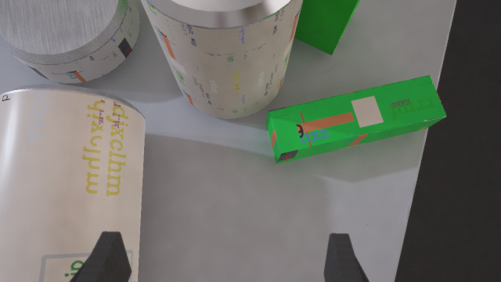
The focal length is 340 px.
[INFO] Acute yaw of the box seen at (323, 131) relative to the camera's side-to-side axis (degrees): 14°
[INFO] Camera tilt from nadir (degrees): 16°
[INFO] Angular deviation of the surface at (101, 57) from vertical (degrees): 0°
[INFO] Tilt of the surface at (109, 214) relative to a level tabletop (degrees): 56°
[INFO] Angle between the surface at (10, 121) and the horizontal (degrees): 16°
